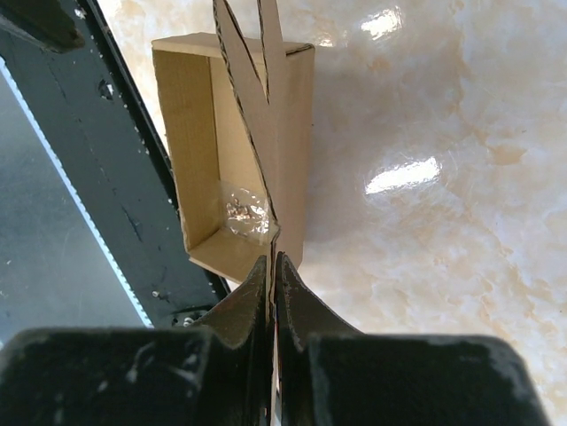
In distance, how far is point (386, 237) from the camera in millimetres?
302

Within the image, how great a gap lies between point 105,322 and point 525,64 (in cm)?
53.5

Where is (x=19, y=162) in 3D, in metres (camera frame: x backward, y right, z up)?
(-0.401, -0.308, 0.062)

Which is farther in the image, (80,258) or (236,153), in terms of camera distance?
(80,258)

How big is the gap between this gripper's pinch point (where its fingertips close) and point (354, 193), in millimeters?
165

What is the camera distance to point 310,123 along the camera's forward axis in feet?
0.905

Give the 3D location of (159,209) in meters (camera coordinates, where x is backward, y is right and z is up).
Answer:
(-0.367, -0.132, 0.007)

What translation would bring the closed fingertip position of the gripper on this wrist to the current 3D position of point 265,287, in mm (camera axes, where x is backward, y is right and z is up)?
(43, -2, -2)

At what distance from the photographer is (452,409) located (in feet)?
0.097

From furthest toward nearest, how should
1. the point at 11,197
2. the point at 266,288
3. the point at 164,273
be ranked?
the point at 11,197
the point at 164,273
the point at 266,288

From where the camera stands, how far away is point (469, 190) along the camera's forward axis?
0.870 feet

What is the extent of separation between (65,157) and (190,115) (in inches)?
7.68

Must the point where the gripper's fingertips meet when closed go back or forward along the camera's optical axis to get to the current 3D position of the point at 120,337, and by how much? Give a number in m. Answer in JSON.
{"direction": "back", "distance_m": 0.116}

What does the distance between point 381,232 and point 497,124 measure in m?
0.118

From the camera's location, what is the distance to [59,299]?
48.7cm

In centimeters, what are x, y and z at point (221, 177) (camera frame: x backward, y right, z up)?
(-31.7, -5.6, 3.5)

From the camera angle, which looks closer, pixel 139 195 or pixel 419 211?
pixel 419 211

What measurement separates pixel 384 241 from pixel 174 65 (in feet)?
0.716

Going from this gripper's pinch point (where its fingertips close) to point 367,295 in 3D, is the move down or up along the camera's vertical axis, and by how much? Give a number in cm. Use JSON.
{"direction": "down", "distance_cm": 5.6}

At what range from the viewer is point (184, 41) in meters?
0.212

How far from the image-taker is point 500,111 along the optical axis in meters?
0.238

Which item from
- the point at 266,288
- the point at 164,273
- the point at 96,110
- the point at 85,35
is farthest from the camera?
the point at 164,273

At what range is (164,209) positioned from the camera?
1.199 feet

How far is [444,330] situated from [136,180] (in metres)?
0.337

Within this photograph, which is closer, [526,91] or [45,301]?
[526,91]

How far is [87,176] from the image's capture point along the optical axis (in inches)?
14.76

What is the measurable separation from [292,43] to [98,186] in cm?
26.5
